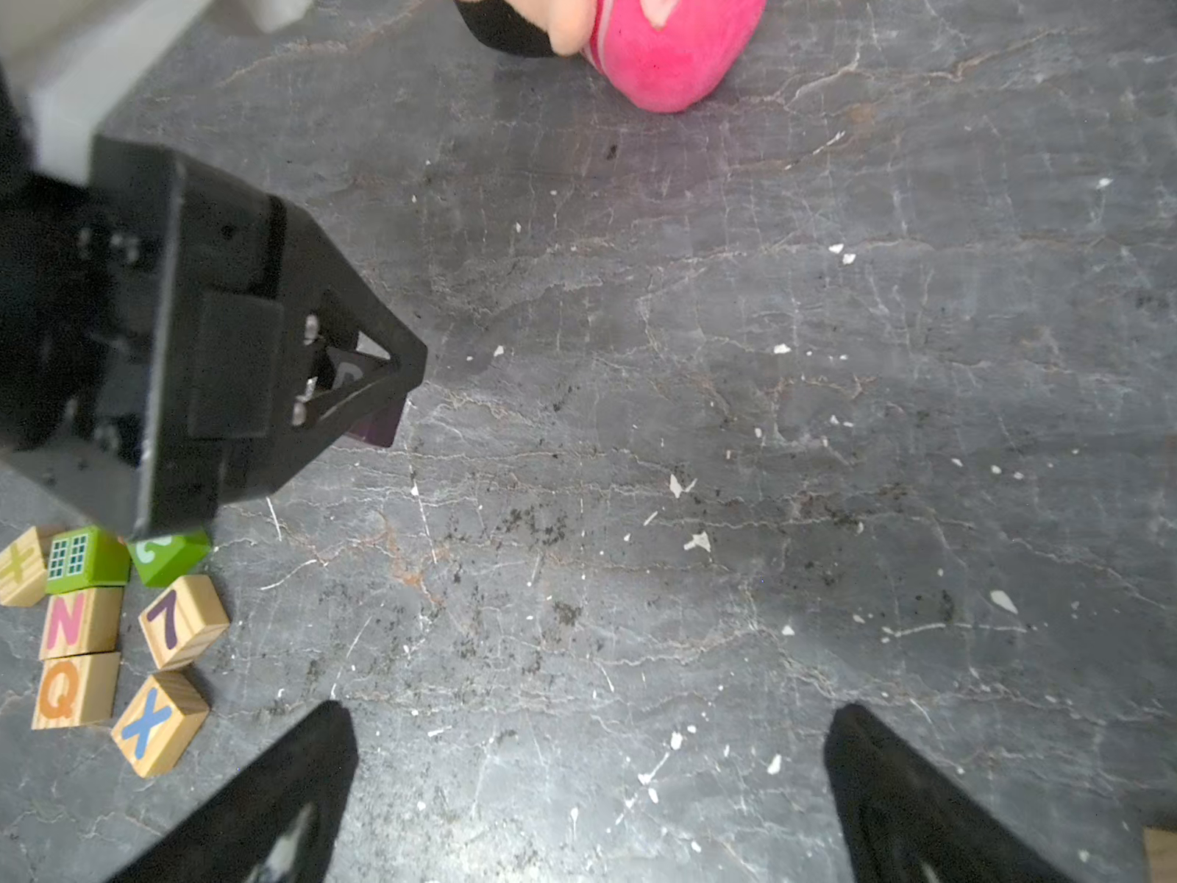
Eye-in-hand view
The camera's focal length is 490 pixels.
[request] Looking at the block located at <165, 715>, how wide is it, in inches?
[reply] Probably around 1.3 inches.
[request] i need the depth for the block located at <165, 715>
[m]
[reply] Approximately 0.226 metres.
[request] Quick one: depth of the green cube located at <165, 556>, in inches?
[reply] Maybe 9.7 inches.
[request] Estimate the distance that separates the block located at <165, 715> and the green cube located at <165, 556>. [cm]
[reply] I get 6.9 centimetres.
